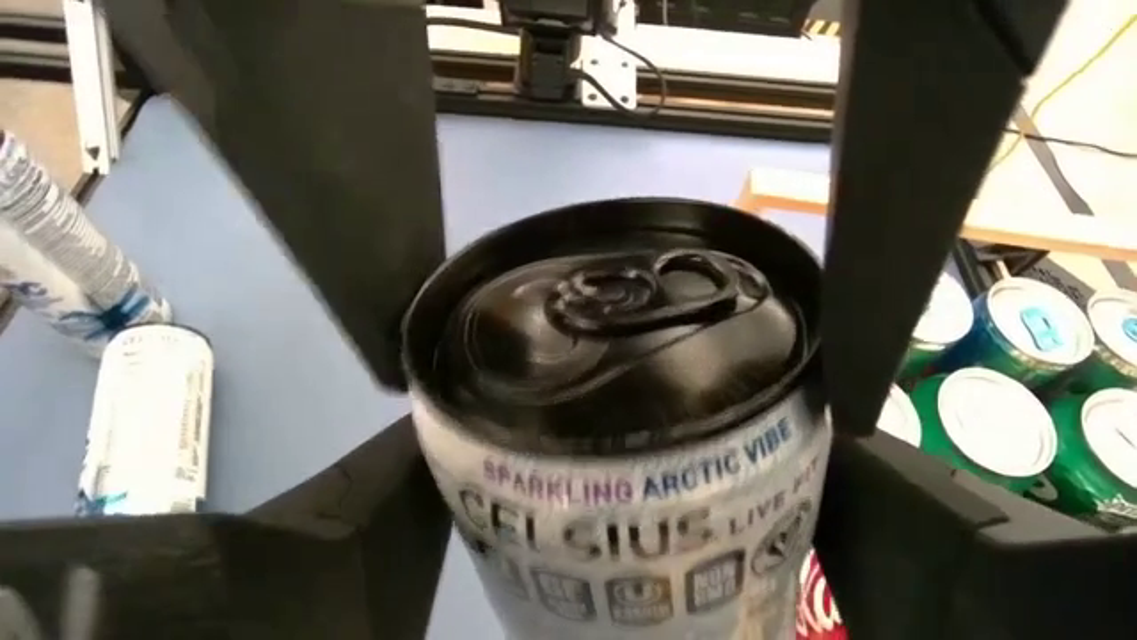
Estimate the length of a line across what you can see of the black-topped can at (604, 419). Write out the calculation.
Real span ≈ 5.1 cm
Edges: (416, 419), (826, 419)
Apparent span = 826 - 416 = 410 px
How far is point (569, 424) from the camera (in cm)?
6.5
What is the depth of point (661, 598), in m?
0.07
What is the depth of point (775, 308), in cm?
7.2
